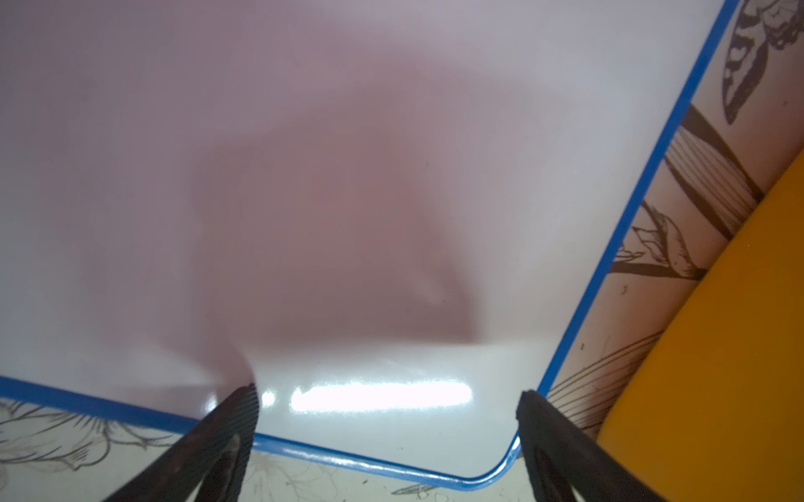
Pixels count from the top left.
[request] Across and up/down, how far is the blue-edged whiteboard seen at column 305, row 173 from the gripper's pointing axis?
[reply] Left 2.7 centimetres, up 6.7 centimetres
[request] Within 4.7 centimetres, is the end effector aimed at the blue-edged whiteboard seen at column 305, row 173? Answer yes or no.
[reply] No
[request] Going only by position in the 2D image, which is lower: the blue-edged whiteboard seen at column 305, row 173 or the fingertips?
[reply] The fingertips
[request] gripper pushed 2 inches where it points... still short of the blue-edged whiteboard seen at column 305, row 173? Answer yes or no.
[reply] No
